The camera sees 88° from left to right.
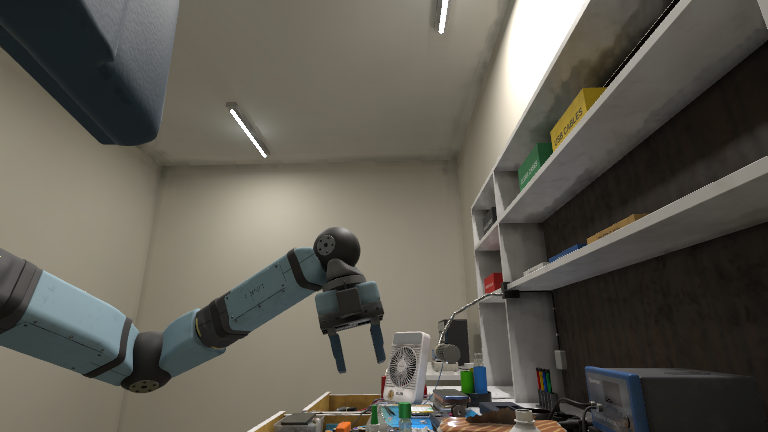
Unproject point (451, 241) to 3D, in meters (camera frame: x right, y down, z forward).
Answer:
(0.604, 0.228, 3.553)

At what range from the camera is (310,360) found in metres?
3.297

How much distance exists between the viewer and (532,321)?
4.696 feet

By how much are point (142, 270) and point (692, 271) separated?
3.928 m

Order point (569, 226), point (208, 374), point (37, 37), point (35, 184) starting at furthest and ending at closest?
point (208, 374) > point (35, 184) > point (569, 226) > point (37, 37)

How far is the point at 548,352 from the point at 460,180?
92.44 inches

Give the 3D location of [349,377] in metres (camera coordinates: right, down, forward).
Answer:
(-0.282, 1.321, 3.247)

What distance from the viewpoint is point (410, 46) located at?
7.590 ft

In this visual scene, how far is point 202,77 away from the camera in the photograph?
2.572 meters

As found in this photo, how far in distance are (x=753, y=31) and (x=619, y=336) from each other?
0.726 meters

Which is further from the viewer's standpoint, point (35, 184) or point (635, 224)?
point (35, 184)

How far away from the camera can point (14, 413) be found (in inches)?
92.25

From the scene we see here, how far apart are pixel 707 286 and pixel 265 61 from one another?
2406 mm

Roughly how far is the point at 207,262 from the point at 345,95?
1.993 m

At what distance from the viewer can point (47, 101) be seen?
2.602 metres

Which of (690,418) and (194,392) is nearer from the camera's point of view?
(690,418)

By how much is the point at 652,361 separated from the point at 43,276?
1.148 metres

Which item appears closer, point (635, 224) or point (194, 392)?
point (635, 224)

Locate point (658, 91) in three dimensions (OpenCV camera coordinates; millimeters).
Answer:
(499, -227, 722)

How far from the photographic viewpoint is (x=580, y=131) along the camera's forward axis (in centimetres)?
86.0

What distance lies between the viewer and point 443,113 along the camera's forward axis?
9.860ft

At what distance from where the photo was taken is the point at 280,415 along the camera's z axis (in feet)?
4.291

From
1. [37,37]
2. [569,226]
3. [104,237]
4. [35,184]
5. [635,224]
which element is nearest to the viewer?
[37,37]
